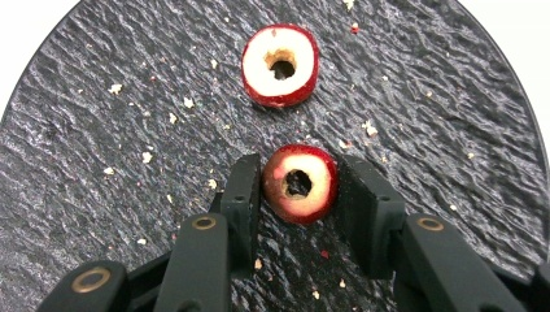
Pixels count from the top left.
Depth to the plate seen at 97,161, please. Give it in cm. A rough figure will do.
about 12 centimeters
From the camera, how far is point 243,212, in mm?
about 69 millimeters
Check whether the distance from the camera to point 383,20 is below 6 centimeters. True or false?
false
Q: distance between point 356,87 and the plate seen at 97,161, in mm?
about 113 millimeters
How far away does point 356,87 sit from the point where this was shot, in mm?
about 113 millimeters
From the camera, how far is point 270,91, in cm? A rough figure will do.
about 10 centimeters
